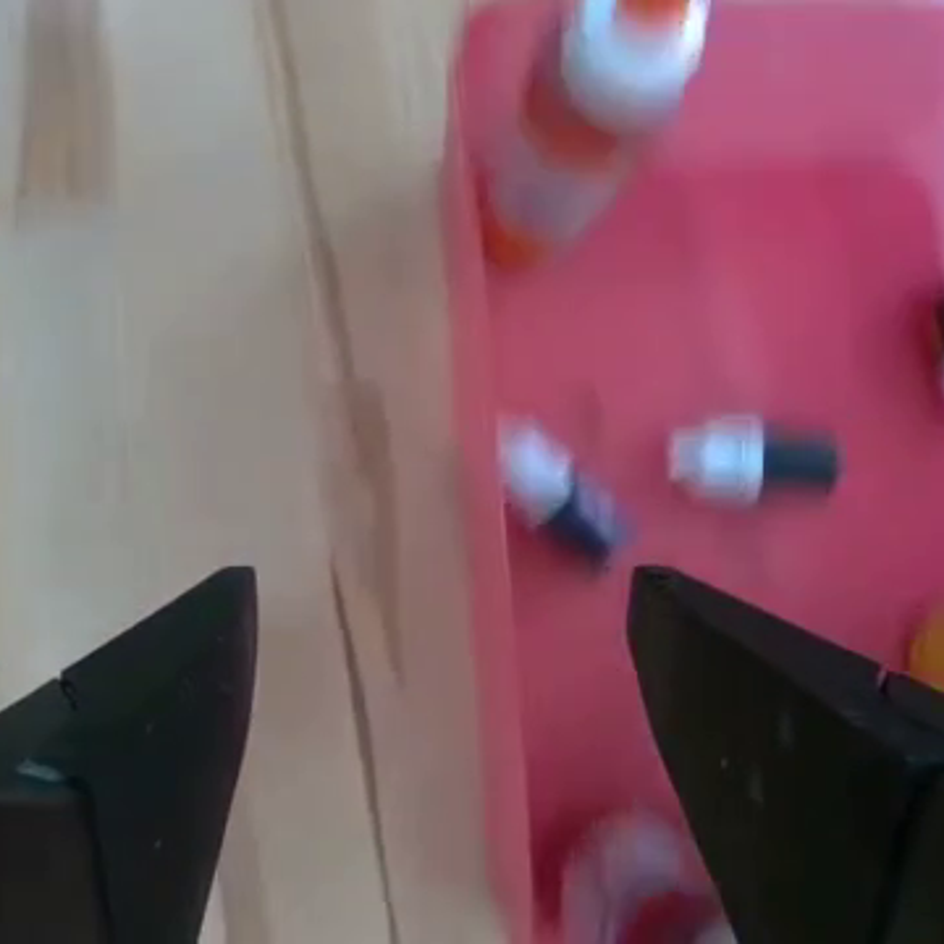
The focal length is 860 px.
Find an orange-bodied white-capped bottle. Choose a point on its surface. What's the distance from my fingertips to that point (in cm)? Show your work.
Where the fingertips would meet: pixel (467, 620), depth ≈ 10.9 cm
Orange-bodied white-capped bottle: pixel (614, 66), depth ≈ 17.5 cm
Forward = object depth - fingertip depth = 17.5 - 10.9 = 6.6 cm
Right of the fingertips ≈ 3.7 cm
Down from the fingertips ≈ -10.2 cm
Total distance = sqrt(forward^2 + right^2 + down^2) = sqrt(6.6^2 + 3.7^2 + (-10.2)^2) = 12.7 cm
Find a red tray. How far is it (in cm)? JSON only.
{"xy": [905, 142], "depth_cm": 27.9}
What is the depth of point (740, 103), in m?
0.26
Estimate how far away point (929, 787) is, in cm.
6.2
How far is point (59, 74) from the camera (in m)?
0.26
